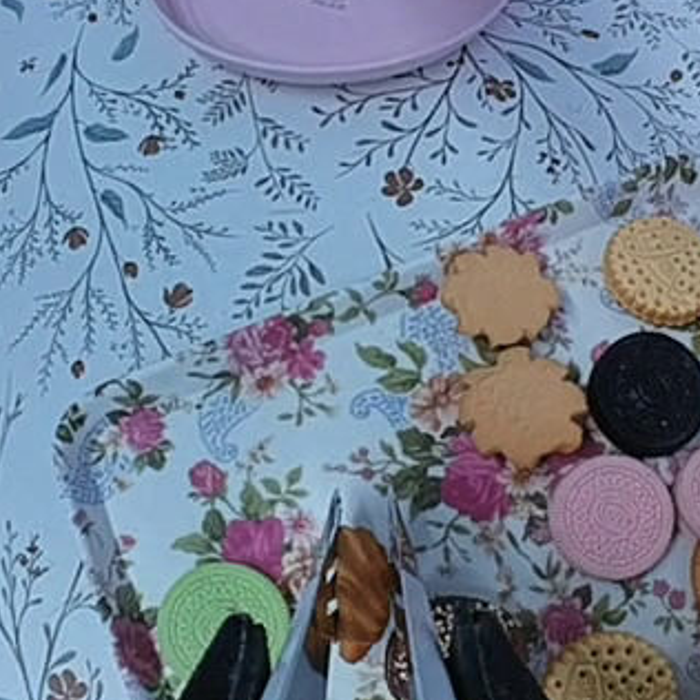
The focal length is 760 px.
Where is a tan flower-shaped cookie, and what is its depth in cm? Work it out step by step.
Pixel: (521, 404)
Edge pixels: (496, 366), (550, 453)
Span in pixels = √((550 - 496)² + (453 - 366)²) = 102 px
Actual span ≈ 3.6 cm
Distance = focal length × actual span / span in pixels = 760 × 3.6 / 102 = 26.8 cm
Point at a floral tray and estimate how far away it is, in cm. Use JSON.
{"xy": [211, 455], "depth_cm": 25.8}
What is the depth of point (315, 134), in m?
0.338
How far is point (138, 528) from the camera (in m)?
0.244
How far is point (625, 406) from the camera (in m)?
0.251
